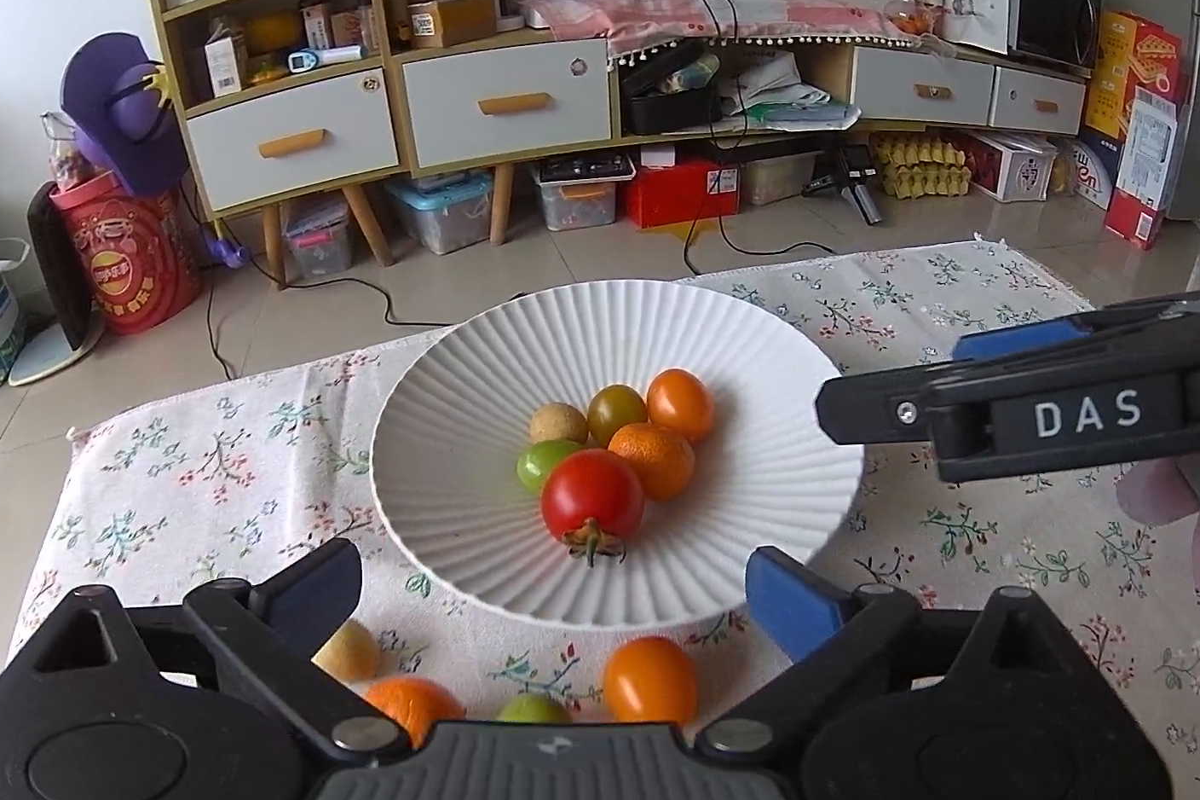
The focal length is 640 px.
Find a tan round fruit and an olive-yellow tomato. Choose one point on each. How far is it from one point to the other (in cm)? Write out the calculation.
Tan round fruit: at (559, 421), depth ≈ 28.5 cm
Olive-yellow tomato: at (616, 414), depth ≈ 28.3 cm
Gap across the image ≈ 2.6 cm
Depth gap = 28.5 - 28.3 = 0.2 cm
Total distance = √(gap across the image² + depth gap²) = √(2.6² + 0.2²) = 2.6 cm
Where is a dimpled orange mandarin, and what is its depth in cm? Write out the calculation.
Location: (653, 458)
Edge pixels: (631, 425), (684, 491)
Apparent span = √((684 - 631)² + (491 - 425)²) = 85 px
True span ≈ 3.5 cm
Distance from the camera = focal length × true span / apparent span = 640 × 3.5 / 85 = 26.4 cm
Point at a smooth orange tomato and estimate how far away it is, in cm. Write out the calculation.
Location: (681, 403)
Edge pixels: (648, 386), (714, 419)
Apparent span = √((714 - 648)² + (419 - 386)²) = 74 px
True span ≈ 3.3 cm
Distance from the camera = focal length × true span / apparent span = 640 × 3.3 / 74 = 28.5 cm
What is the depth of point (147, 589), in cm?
25.9
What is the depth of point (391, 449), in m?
0.27
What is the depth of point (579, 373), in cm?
32.5
